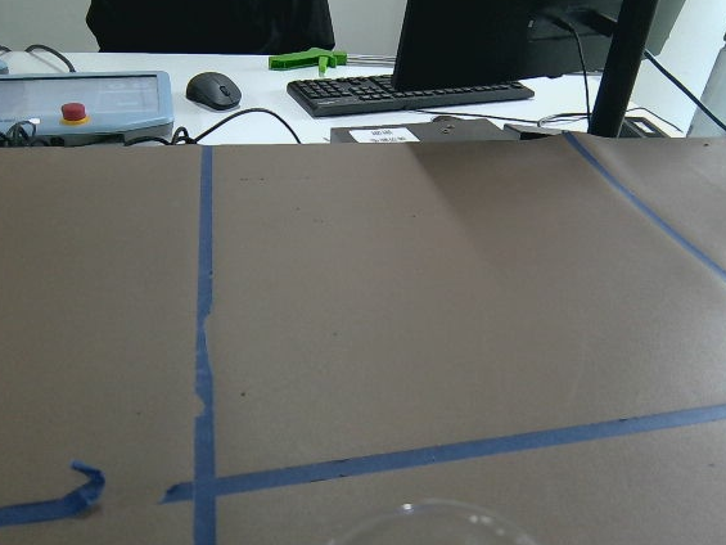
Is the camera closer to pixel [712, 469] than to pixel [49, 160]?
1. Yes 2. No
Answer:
1
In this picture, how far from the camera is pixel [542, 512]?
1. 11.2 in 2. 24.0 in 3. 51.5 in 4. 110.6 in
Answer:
1
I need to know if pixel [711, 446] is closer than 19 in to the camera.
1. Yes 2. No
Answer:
1
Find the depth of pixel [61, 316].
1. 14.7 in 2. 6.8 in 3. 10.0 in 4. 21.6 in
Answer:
1
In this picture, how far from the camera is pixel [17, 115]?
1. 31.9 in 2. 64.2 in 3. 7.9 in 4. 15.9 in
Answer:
1
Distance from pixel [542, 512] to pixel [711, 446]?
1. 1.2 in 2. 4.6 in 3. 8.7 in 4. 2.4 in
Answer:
2
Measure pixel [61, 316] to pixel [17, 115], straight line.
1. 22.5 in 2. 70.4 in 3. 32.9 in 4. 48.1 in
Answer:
1
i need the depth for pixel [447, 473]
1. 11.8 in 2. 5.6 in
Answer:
1
